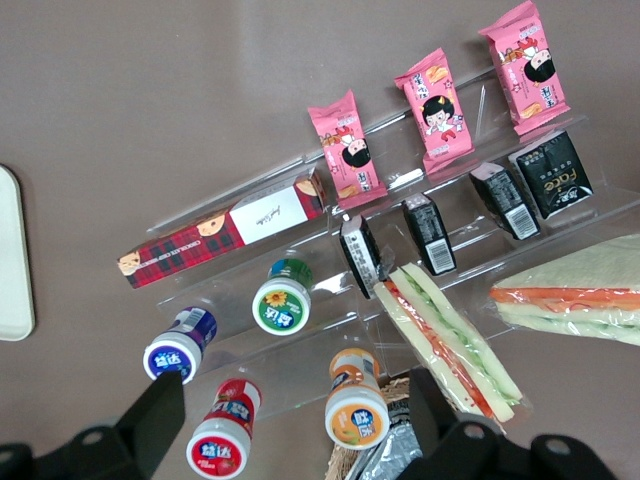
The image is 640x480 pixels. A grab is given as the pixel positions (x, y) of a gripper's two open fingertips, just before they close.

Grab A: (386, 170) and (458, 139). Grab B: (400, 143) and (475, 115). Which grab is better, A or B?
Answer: B

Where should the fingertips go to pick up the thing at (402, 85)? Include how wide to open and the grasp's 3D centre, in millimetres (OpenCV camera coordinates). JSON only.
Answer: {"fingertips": [[400, 134], [464, 90]], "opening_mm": 85, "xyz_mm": [123, -146, 440]}

